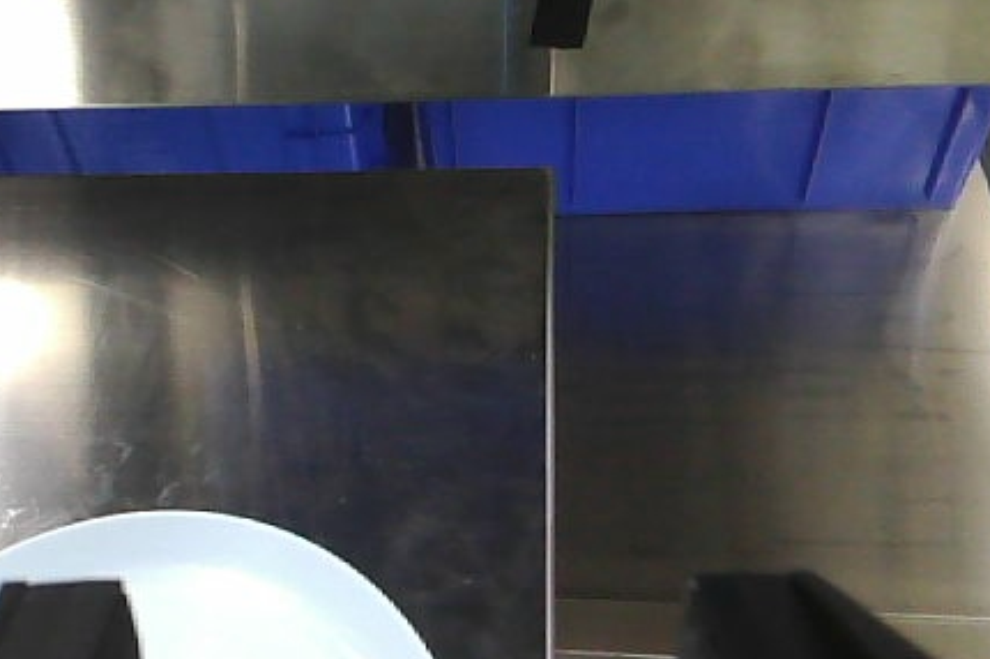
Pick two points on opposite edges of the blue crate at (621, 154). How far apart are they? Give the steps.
Actual size ≈ 44.8 cm
Edges: (427, 159), (982, 146)
Apparent size = √((982 − 427)² + (159 − 146)²) = 555 px
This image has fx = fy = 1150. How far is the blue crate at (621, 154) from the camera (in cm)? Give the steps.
Distance = focal length × actual size / apparent size = 1150 × 44.8 / 555 = 92.8 cm
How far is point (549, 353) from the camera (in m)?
0.391
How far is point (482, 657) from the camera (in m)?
0.318
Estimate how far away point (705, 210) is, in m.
1.013
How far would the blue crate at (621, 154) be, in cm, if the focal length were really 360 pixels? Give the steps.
Distance = focal length × actual size / apparent size = 360 × 44.8 / 555 = 29.1 cm
